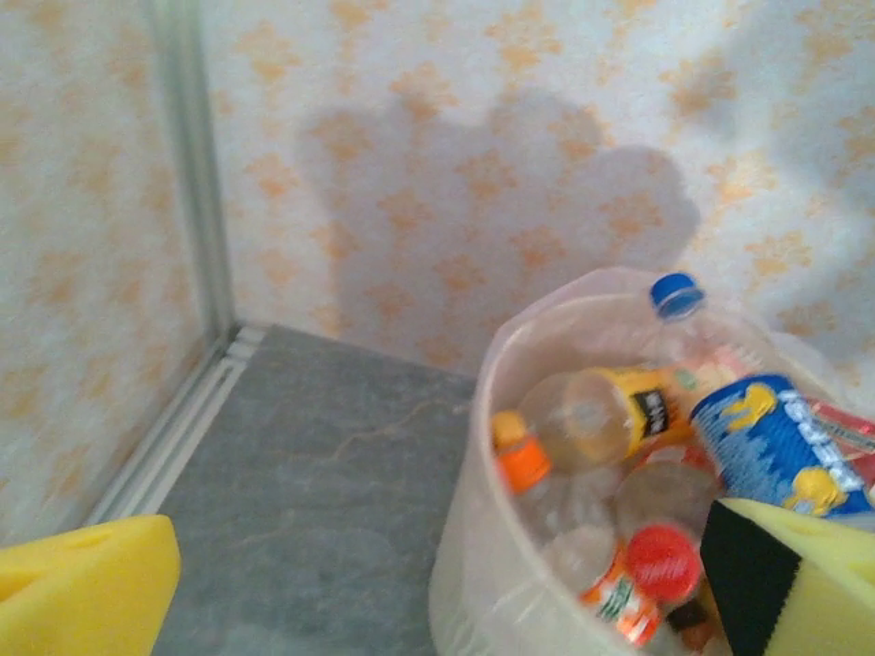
Operator: Across and up/down, how far is the red cap at (663, 561) from where the TCP is pointing? Use mm. Digits only. Count right and up as positive.
Robot: [+99, -120]
Operator: how far left-right is the orange label at (615, 597) relative to the hand
Use mm. Digits only. Count right as positive.
Robot: +83
Operator: how far till the fingertips are even with the orange label at (615, 597)
Use mm. Digits only.
Robot: 100
Operator: Would the jaws have to travel up or down in the wrist-cam image to be aimed directly at the orange label at (615, 597)?
Robot: down
Operator: How far must I push the gripper forward so the fingertips line up with the red cap at (663, 561)? Use mm. Digits only.
Robot: 98
